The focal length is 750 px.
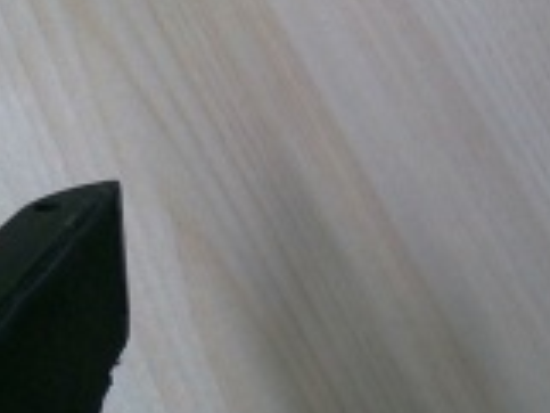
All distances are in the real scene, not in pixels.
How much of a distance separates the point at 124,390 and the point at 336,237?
53 millimetres

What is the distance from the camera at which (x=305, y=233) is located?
157 mm

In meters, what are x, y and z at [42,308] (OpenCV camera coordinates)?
(-0.023, 0.010, 0.076)

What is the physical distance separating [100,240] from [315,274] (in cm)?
7.3

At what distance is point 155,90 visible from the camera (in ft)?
0.541

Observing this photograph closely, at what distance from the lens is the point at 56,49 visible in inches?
6.64

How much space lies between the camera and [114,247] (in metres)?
0.095

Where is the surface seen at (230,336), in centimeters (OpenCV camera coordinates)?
(-0.9, 2.7, 15.6)

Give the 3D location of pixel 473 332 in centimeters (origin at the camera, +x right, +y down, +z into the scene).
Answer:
(4.1, 2.6, 15.1)

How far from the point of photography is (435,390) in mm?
150

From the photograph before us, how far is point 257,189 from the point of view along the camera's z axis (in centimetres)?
16.0

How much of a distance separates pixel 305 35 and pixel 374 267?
0.175 feet

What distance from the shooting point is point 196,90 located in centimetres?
16.4

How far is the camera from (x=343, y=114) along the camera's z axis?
0.525 ft

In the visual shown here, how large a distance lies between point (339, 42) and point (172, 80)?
1.49 inches

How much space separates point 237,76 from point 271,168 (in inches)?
0.87

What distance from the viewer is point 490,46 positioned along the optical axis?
6.26 inches

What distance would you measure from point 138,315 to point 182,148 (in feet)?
0.119
